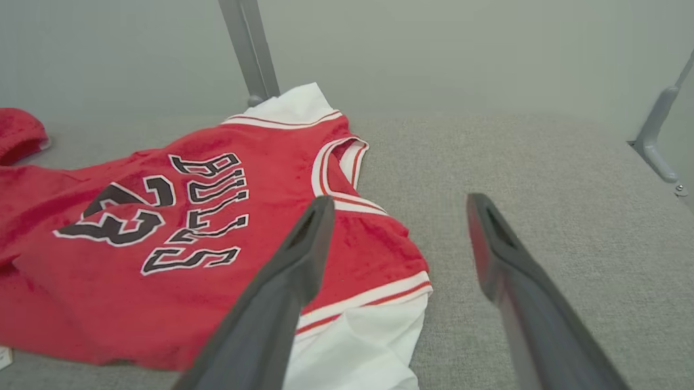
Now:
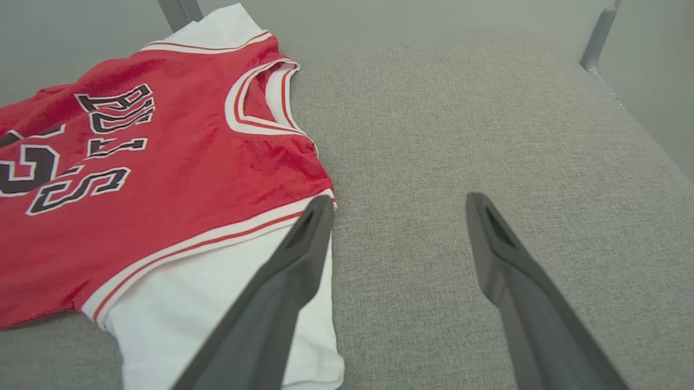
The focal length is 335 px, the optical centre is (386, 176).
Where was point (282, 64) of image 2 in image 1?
[354, 141]
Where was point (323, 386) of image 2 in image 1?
out of view
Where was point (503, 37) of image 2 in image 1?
[565, 127]
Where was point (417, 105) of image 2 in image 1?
hidden
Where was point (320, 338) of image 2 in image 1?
out of view
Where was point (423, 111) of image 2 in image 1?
hidden
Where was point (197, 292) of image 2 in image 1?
hidden
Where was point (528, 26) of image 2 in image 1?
[584, 101]
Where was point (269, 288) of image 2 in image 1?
on the gripper
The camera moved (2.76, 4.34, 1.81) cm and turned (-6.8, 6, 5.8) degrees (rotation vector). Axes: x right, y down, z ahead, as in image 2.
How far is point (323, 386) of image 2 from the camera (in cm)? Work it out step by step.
In image 1: out of view, so can't triangulate
Depth: about 16.8 cm
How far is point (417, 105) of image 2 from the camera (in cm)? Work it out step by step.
In image 1: hidden, so can't triangulate
Depth: about 32.6 cm
